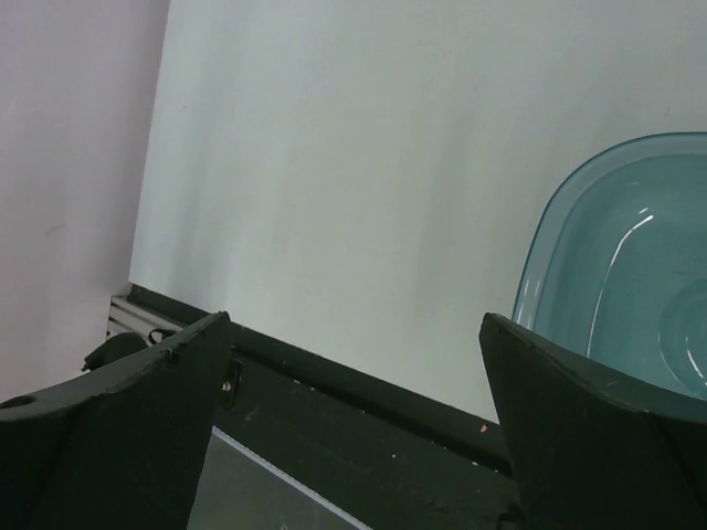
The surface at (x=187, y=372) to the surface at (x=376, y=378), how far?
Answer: 39.9 centimeters
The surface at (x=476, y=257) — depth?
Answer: 42.5 centimeters
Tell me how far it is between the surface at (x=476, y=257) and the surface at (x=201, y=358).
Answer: 35.0 centimeters
